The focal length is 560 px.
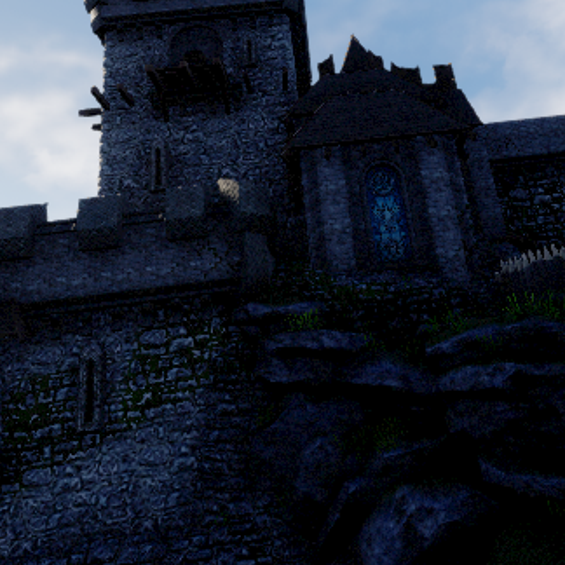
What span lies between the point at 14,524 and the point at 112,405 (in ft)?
13.2

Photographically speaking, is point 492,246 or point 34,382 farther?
point 492,246

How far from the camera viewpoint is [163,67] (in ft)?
92.7

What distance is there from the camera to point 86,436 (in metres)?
19.7

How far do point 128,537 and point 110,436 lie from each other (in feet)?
9.42

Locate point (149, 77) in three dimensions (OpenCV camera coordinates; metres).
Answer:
(-6.86, -10.69, 28.41)

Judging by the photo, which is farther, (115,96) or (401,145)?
(115,96)

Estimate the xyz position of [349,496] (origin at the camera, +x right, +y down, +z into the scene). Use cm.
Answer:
(192, 553, 1626)

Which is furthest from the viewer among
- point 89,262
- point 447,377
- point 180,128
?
point 180,128

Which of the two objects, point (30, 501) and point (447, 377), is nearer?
point (447, 377)

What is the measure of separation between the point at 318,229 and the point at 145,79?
14.6 metres

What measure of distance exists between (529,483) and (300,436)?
6871mm

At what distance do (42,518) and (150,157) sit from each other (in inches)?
594

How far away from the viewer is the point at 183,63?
990 inches

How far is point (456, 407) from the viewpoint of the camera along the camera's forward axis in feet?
49.7

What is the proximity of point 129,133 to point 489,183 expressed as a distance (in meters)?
17.8

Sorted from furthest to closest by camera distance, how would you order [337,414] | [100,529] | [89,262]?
[89,262]
[100,529]
[337,414]

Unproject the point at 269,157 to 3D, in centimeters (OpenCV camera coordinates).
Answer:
(-59, -618, 2687)

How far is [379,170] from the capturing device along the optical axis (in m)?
20.6

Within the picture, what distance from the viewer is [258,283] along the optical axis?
19.7 m

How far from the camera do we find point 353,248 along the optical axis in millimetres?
19562

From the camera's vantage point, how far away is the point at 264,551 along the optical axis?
1794 cm

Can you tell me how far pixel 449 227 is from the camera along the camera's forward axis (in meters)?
19.3
